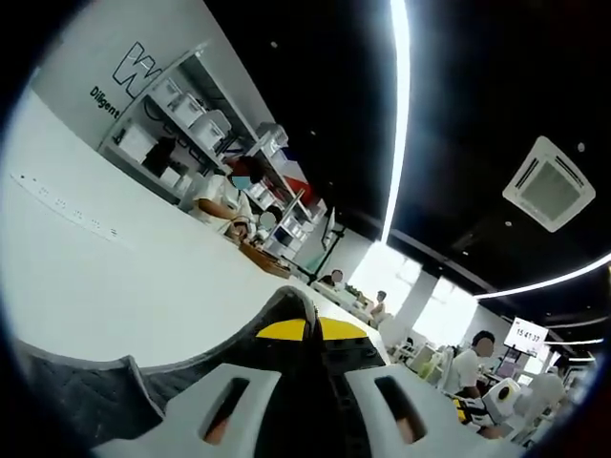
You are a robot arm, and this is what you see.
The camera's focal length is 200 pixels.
The point at (386, 205): less than 8 m from camera? (yes/no)

yes

Which has more distance from the camera: the point at (227, 129) or the point at (222, 328)?

point at (227, 129)

What is the true 3D distance from the point at (418, 139) to the point at (227, 129), in meters? Roughly is fine. Number only.

2.3

Let me know the depth of the point at (218, 131). [meters] Roughly is fine. Number only.

1.8

How far off is the point at (418, 139) from whoever took this picture, in meters? Roughly is fine. Number only.

2.1

Work out how far the point at (333, 360) is from the point at (218, 131). [meters] Roughly is fine. Number only.

2.3

I'd like the distance from the camera to the point at (469, 150). [meters] Roughly is fine. Number only.

1.7

I'd like to know the distance between the point at (386, 205) and the point at (222, 328). [meters] Roughly is fine. Number only.

4.0

